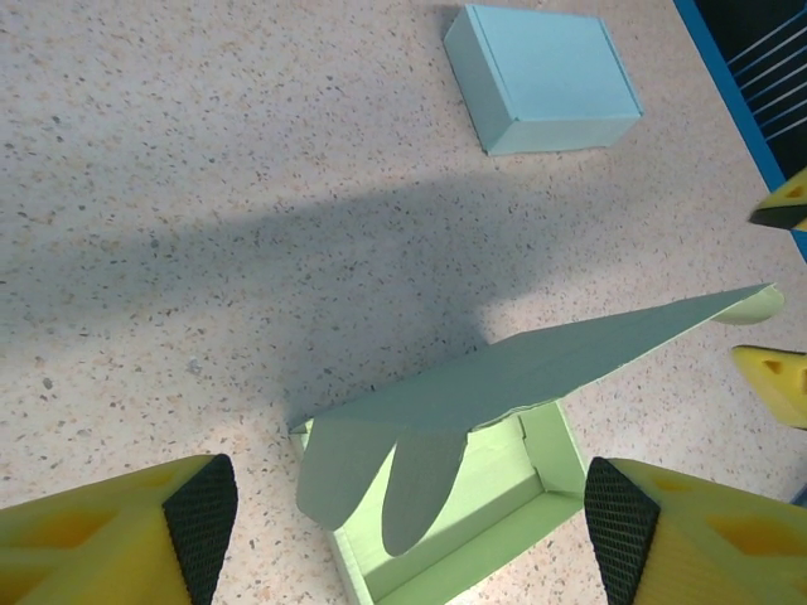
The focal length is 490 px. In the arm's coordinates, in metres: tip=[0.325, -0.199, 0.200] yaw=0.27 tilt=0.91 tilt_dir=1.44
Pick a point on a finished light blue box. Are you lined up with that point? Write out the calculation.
Finished light blue box: pixel (545, 85)
Where the gripper would land if lowered vertically: (249, 475)
Error right in the picture: about 0.184 m
Error up in the picture: about 0.286 m
Picture right, in the arm's axes = (cos(yaw), sin(yaw)) = (cos(0.27), sin(0.27)) = (0.964, 0.267)
Picture up, in the arm's axes = (-sin(yaw), cos(yaw)) = (-0.267, 0.964)
Move = error right * picture right + error up * picture up = 0.184 * (0.964, 0.267) + 0.286 * (-0.267, 0.964) = (0.101, 0.325) m
Goal = tip + move = (0.325, -0.199) + (0.101, 0.325) = (0.426, 0.126) m
Length of the move = sqrt(0.101^2 + 0.325^2) = 0.340 m
Lined up (within 0.02 m)? 0.340 >= 0.02, so no
